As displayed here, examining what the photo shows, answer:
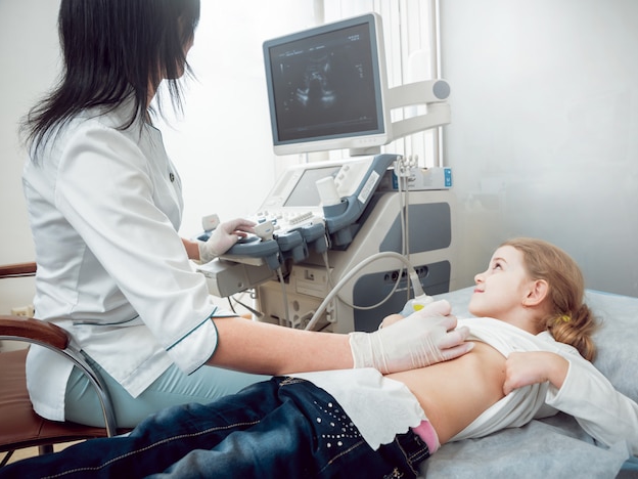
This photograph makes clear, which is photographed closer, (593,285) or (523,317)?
(523,317)

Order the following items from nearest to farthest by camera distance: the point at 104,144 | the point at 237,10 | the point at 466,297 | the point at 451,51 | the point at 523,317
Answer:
the point at 104,144 < the point at 523,317 < the point at 466,297 < the point at 451,51 < the point at 237,10

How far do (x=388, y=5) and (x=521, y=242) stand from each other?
1716 millimetres

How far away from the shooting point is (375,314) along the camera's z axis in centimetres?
155

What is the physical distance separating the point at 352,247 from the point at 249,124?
1.60 meters

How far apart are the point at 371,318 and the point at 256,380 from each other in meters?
0.64

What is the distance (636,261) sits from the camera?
1.51 metres

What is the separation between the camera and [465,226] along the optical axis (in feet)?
6.97

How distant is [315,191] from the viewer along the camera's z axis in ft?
5.35

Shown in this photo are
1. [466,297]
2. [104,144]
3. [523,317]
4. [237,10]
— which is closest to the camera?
[104,144]

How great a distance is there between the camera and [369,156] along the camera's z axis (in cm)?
159

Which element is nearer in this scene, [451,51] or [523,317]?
[523,317]

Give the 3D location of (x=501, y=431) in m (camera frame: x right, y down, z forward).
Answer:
(0.36, 0.38, 0.85)

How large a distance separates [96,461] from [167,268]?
0.30 metres

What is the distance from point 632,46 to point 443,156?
0.88 metres

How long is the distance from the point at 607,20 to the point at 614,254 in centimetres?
81

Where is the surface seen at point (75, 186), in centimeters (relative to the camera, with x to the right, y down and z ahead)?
(-40, -9, 71)

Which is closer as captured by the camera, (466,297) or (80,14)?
(80,14)

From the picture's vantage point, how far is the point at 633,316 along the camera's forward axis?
112 centimetres

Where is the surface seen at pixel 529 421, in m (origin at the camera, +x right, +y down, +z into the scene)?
(0.43, 0.37, 0.88)

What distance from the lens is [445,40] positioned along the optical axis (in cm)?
206

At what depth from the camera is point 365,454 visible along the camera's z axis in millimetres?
680

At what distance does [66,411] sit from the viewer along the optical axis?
878 millimetres
